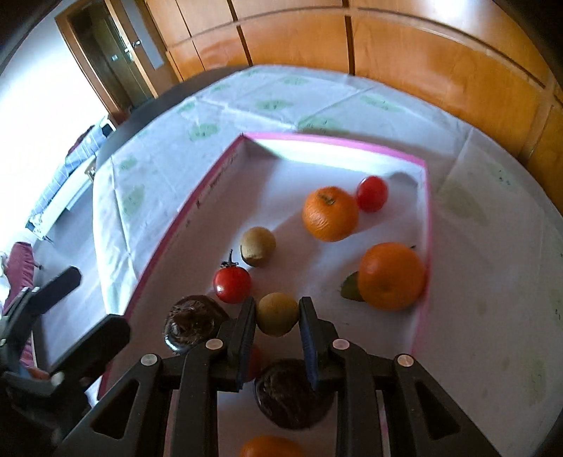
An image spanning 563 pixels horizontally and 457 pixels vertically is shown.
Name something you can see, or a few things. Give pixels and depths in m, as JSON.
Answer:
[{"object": "pink-rimmed tray", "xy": [427, 225], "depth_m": 0.121}, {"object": "tan fruit", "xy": [257, 245], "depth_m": 0.143}, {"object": "small yellow-brown fruit", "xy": [276, 313], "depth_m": 0.105}]

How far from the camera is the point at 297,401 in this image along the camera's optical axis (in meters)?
0.090

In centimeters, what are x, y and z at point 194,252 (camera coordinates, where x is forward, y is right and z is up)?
(17.8, -7.1, -0.6)

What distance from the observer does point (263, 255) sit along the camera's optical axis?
0.145 meters

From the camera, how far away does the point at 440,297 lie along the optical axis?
4.80 inches

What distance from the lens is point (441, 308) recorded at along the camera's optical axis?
0.389 feet

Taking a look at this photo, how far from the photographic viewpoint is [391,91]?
26.4 centimetres

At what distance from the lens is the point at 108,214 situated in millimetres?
254

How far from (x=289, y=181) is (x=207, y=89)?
1.493 ft

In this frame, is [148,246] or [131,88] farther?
[131,88]

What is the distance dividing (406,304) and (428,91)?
1.262 ft

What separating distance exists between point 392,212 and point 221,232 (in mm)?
146

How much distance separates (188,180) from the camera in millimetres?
237

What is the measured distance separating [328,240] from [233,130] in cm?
22.4

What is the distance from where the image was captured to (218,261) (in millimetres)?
169

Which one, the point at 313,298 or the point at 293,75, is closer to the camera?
the point at 313,298

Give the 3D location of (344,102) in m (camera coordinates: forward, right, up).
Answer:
(0.255, 0.099, 0.209)

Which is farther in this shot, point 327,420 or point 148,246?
point 148,246
